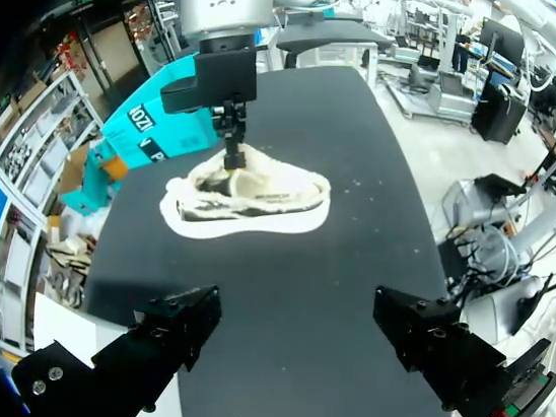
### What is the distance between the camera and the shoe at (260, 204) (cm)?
It's 24.8 cm away.

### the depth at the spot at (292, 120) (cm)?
It's 44.7 cm away.

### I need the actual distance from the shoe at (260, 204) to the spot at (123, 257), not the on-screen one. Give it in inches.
Around 12.6 in, point to point.

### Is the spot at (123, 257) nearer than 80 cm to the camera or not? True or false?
True.

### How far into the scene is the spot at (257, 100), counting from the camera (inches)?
Roughly 21.0 in from the viewpoint.

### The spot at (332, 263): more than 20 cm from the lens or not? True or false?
True.

